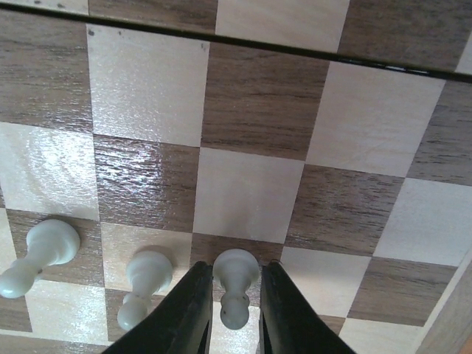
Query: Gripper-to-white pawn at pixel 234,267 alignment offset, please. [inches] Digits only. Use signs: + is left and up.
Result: (0.1, 0.2)
